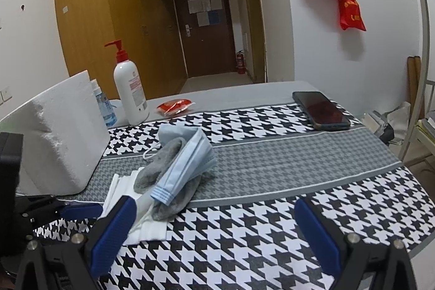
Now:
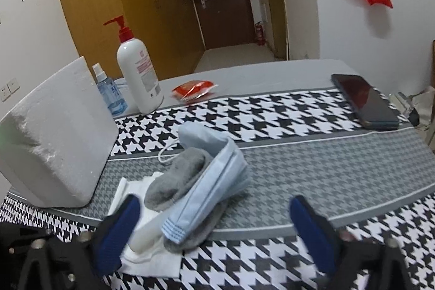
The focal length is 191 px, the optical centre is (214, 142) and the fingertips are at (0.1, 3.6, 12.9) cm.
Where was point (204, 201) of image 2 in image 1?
[183, 169]
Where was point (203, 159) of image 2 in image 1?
[180, 143]
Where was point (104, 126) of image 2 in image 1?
[100, 131]
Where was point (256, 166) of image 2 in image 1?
[222, 158]
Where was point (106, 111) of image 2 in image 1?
[102, 119]
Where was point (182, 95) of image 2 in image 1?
[165, 110]
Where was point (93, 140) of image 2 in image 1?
[91, 140]
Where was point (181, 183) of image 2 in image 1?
[164, 165]
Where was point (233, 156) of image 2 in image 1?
[202, 139]
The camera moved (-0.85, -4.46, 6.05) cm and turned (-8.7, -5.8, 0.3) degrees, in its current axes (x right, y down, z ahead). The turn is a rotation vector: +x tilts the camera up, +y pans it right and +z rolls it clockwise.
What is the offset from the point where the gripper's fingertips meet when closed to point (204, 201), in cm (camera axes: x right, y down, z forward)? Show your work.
Match in image 1: (183, 169)
Lens distortion: small
With the camera's turn undone = (183, 169) rotated by (8.7, 5.8, -0.3) degrees = (203, 140)
Shift in y = 140 - 201 = -61 px
Pixels from centre = 140 - 142 = -2 px
Depth = (focal length × move down - pixels from centre × move ahead) / shift = (191 × (-4.46) - (-2) × 6.05) / (-61) = (-851.86 - (-12.1)) / (-61) = -839.76 / (-61) = 13.8 cm
Right of the camera ≈ -0.8 cm
Down from the camera ≈ 4.4 cm
Offset = (right, down, depth) - fingertips = (-0.8, 4.4, 13.8) - (0.1, 3.6, 12.9) = (-0.9, 0.8, 0.9) cm
Would the fingertips close on that exact spot? maybe
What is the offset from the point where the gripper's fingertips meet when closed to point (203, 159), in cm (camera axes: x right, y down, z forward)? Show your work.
Match in image 1: (180, 143)
Lens distortion: small
With the camera's turn undone = (180, 143) rotated by (8.7, 5.8, -0.3) degrees = (199, 114)
Shift in y = 114 - 159 = -45 px
Pixels from centre = 114 - 142 = -28 px
Depth = (focal length × move down - pixels from centre × move ahead) / shift = (191 × (-4.46) - (-28) × 6.05) / (-45) = (-851.86 - (-169.4)) / (-45) = -682.46 / (-45) = 15.2 cm
Right of the camera = (x - centre x) × depth / focal length = (203 - 214) × 15.2 / 191 = -0.9 cm
Down from the camera = (y - centre y) × depth / focal length = (159 - 142) × 15.2 / 191 = 1.4 cm
Offset = (right, down, depth) - fingertips = (-0.9, 1.4, 15.2) - (0.1, 3.6, 12.9) = (-1.0, -2.2, 2.3) cm
Would the fingertips close on that exact spot? no
